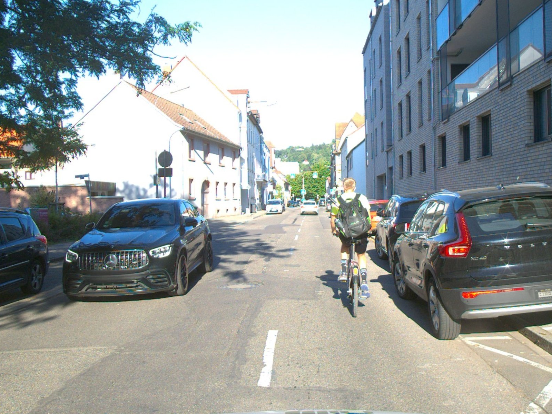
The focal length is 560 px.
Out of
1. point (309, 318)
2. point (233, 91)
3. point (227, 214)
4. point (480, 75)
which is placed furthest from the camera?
point (233, 91)

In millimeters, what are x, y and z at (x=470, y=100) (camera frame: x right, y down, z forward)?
(6408, -3345, 18087)

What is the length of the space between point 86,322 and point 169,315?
1087 mm

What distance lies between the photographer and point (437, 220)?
687cm

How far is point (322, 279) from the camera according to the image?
11021 mm

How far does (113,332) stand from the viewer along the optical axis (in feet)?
22.5

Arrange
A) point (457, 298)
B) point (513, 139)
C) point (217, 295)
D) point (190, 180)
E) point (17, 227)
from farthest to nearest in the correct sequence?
point (190, 180)
point (513, 139)
point (17, 227)
point (217, 295)
point (457, 298)

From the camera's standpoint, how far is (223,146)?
52952mm

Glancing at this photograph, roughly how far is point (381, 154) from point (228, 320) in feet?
111

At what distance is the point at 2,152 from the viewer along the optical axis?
34.2 feet

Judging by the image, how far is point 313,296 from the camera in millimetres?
9081

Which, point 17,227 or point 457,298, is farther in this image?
point 17,227

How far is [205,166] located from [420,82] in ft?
83.2

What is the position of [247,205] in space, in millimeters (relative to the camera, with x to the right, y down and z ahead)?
(-3258, -169, 65052)

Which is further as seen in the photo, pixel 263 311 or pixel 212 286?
pixel 212 286

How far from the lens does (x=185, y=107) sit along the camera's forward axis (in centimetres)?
5768

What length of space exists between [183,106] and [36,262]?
4796cm

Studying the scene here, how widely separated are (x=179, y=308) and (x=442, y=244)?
13.2 ft

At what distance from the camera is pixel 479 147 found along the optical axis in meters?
17.2

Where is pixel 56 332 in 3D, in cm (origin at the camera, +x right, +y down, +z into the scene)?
(-274, 150, 710)

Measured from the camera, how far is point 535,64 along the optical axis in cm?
1272

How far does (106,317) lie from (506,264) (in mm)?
5352

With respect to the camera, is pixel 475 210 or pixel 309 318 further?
pixel 309 318
